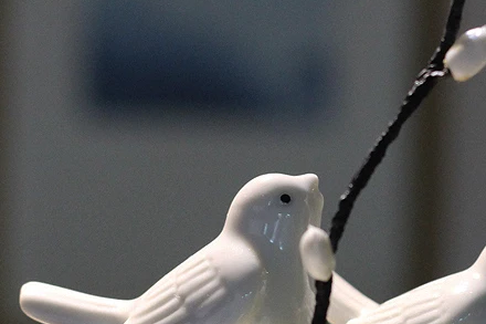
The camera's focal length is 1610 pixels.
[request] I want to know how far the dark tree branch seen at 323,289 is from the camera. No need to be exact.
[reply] 34 centimetres
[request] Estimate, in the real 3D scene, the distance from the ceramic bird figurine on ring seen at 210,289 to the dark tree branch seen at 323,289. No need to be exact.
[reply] 7 centimetres
